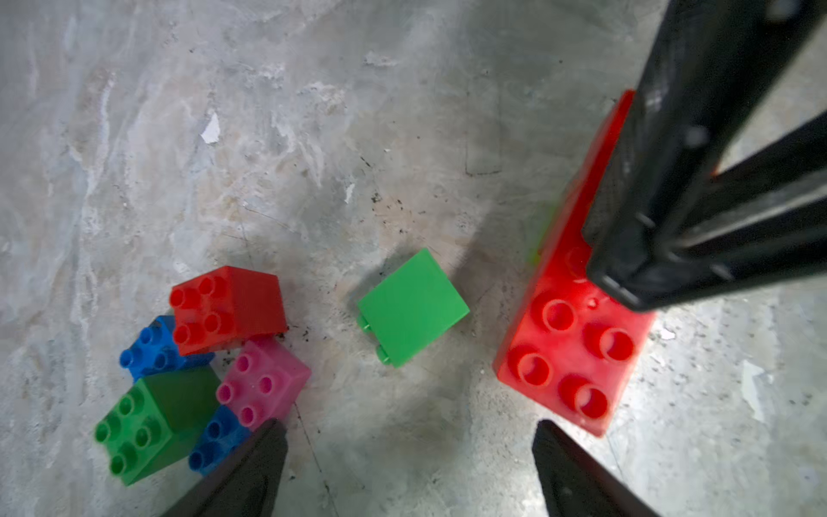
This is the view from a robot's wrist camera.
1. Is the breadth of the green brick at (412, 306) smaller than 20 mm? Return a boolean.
False
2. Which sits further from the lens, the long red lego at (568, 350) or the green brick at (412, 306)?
Looks like the green brick.
